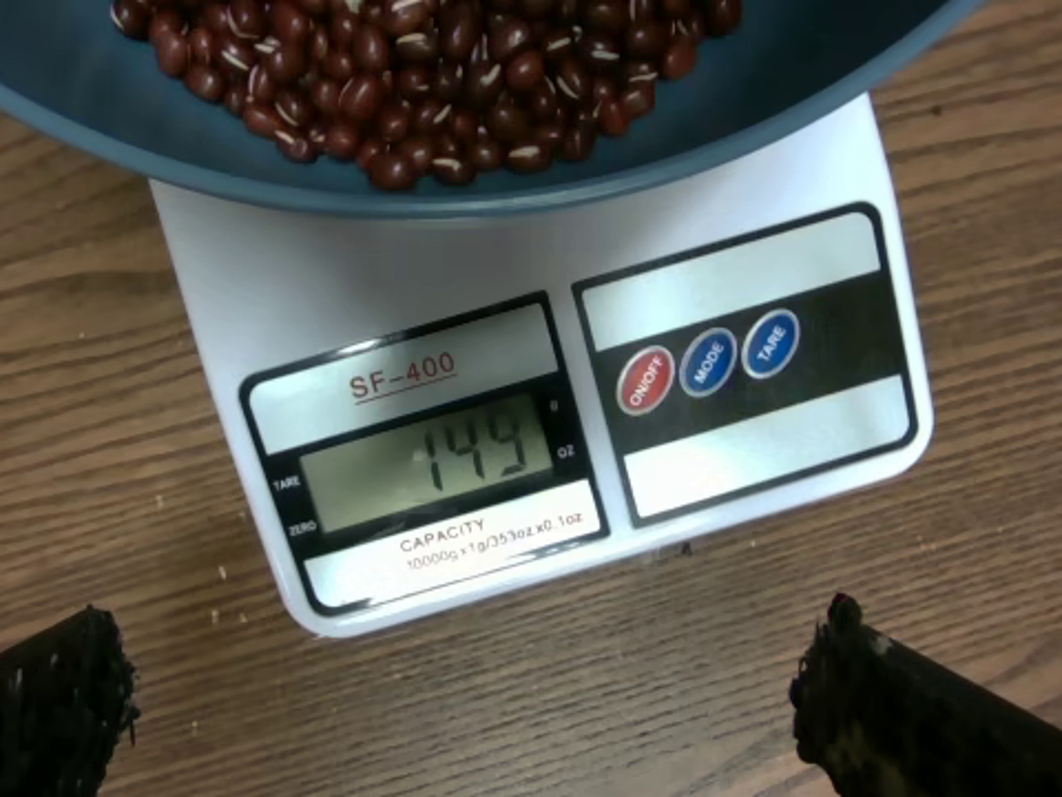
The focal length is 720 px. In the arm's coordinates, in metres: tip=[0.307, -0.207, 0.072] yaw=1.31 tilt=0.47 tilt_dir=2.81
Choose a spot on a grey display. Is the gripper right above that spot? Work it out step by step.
Grey display: at (434, 461)
Going straight down, the gripper lands at: (467, 555)
Error right in the image ≈ -0.008 m
Error up in the image ≈ 0.021 m
Image right, in the arm's axes = (cos(yaw), sin(yaw)) = (cos(1.31), sin(1.31)) = (0.258, 0.966)
Image up, in the arm's axes = (-sin(yaw), cos(yaw)) = (-0.966, 0.258)
Move = error right · image right + error up · image up = -0.008 · (0.258, 0.966) + 0.021 · (-0.966, 0.258) = (-0.022, -0.002) m
Goal = tip + move = (0.307, -0.207) + (-0.022, -0.002) = (0.285, -0.209) m
Distance to move = √((-0.022)² + (-0.002)²) = 0.022 m
Lined up (within 0.02 m)? 0.022 ≥ 0.02, so no
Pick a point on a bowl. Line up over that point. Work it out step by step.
Bowl: at (36, 111)
Going straight down, the gripper lands at: (467, 555)
Error right in the image ≈ -0.044 m
Error up in the image ≈ 0.062 m
Image right, in the arm's axes = (cos(yaw), sin(yaw)) = (cos(1.31), sin(1.31)) = (0.258, 0.966)
Image up, in the arm's axes = (-sin(yaw), cos(yaw)) = (-0.966, 0.258)
Move = error right · image right + error up · image up = -0.044 · (0.258, 0.966) + 0.062 · (-0.966, 0.258) = (-0.071, -0.027) m
Goal = tip + move = (0.307, -0.207) + (-0.071, -0.027) = (0.236, -0.234) m
Distance to move = √((-0.071)² + (-0.027)²) = 0.076 m
Already lined up (within 0.02 m)? 0.076 ≥ 0.02, so no
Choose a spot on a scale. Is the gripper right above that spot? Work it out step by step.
Scale: at (764, 479)
Going straight down, the gripper lands at: (467, 555)
Error right in the image ≈ 0.067 m
Error up in the image ≈ 0.017 m
Image right, in the arm's axes = (cos(yaw), sin(yaw)) = (cos(1.31), sin(1.31)) = (0.258, 0.966)
Image up, in the arm's axes = (-sin(yaw), cos(yaw)) = (-0.966, 0.258)
Move = error right · image right + error up · image up = 0.067 · (0.258, 0.966) + 0.017 · (-0.966, 0.258) = (0.001, 0.069) m
Goal = tip + move = (0.307, -0.207) + (0.001, 0.069) = (0.308, -0.138) m
Distance to move = √(0.001² + 0.069²) = 0.069 m
Lined up (within 0.02 m)? 0.069 ≥ 0.02, so no
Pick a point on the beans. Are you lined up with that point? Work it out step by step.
Beans: at (412, 89)
Going straight down, the gripper lands at: (467, 555)
Error right in the image ≈ -0.011 m
Error up in the image ≈ 0.086 m
Image right, in the arm's axes = (cos(yaw), sin(yaw)) = (cos(1.31), sin(1.31)) = (0.258, 0.966)
Image up, in the arm's axes = (-sin(yaw), cos(yaw)) = (-0.966, 0.258)
Move = error right · image right + error up · image up = -0.011 · (0.258, 0.966) + 0.086 · (-0.966, 0.258) = (-0.086, 0.012) m
Goal = tip + move = (0.307, -0.207) + (-0.086, 0.012) = (0.221, -0.195) m
Distance to move = √((-0.086)² + 0.012²) = 0.087 m
Lined up (within 0.02 m)? 0.087 ≥ 0.02, so no
